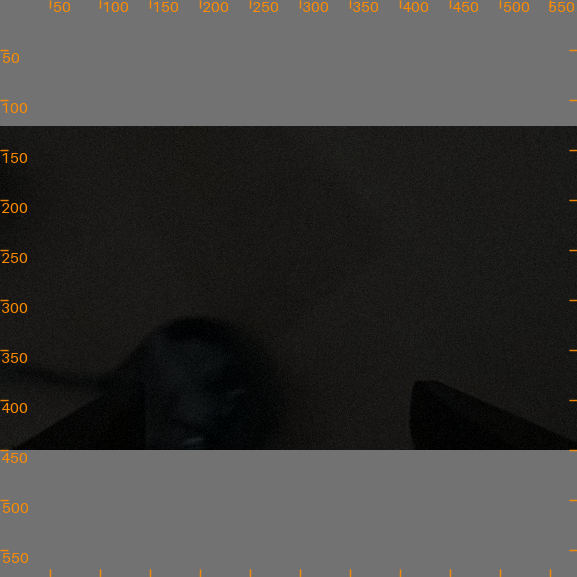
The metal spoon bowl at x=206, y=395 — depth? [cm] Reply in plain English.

12.7 centimeters, roughly.

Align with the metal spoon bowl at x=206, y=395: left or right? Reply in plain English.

Left for the metal spoon bowl at x=206, y=395.

